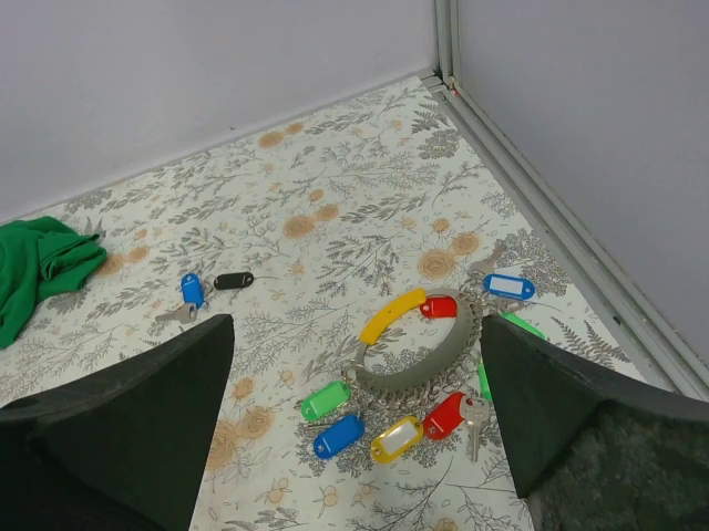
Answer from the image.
> Which edge of the image, right or left, should be trimmed inward to remove the green key near [334, 395] while keeping the red tag near [444, 419]?
left
> If the photo were cut along a vertical line running between the red tag near [444, 419] and the green key near [334, 395], which piece would hold the red tag near [444, 419], the left or right one?
right
